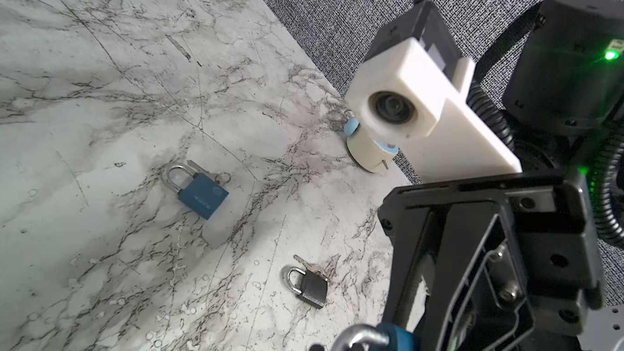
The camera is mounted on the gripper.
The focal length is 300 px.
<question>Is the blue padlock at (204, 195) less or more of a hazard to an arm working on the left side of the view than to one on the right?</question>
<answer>more</answer>
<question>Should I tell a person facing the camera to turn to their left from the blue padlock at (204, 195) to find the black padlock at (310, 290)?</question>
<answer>yes</answer>
